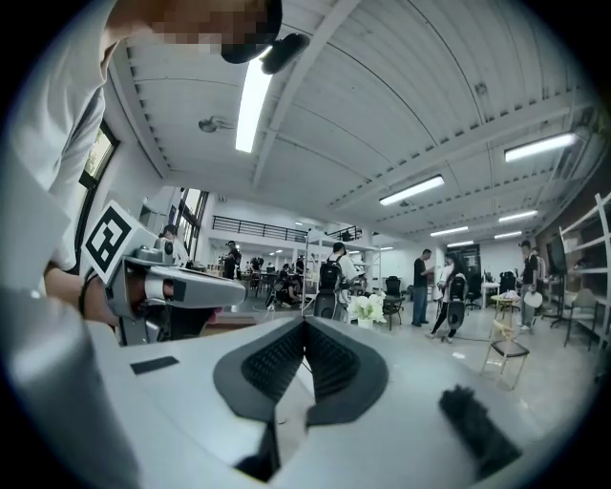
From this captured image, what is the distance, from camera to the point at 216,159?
202.5 centimetres

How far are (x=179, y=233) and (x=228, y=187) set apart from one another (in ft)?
4.91

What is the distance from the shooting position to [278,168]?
2380mm

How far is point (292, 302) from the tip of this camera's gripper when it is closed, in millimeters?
3858

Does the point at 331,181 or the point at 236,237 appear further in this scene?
the point at 236,237

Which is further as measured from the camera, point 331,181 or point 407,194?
point 331,181

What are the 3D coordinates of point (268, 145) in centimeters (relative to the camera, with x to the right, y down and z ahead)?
(-51.6, -130.4, 161.2)

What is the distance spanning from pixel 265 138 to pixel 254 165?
899 mm

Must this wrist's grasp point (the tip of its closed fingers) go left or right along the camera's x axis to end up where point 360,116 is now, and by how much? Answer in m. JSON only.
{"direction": "right", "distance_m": 0.619}

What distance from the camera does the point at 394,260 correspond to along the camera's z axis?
18.684ft

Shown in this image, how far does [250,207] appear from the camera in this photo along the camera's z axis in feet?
20.41

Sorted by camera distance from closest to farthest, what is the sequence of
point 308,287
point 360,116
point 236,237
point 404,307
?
point 360,116 < point 308,287 < point 404,307 < point 236,237

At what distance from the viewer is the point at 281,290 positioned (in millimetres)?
3615

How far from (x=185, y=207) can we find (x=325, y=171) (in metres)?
4.82

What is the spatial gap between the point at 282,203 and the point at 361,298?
2.91 meters

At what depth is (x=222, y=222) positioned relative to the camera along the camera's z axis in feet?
19.92

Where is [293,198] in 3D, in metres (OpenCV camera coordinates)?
(-0.347, -1.116, 3.257)

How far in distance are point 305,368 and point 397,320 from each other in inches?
151.42

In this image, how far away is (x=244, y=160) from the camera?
7.025ft

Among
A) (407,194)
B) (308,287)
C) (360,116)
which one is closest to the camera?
(360,116)

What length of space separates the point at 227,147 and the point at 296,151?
1087mm

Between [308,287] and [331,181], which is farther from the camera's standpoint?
[308,287]

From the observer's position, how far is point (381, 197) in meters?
3.07

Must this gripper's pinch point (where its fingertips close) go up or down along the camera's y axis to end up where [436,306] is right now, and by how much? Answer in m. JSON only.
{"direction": "down", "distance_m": 2.185}

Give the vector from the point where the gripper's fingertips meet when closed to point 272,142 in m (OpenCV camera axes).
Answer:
(-0.448, -1.362, 1.460)

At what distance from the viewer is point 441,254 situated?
4520 mm

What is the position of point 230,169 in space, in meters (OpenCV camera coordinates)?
(-1.475, -1.446, 2.339)
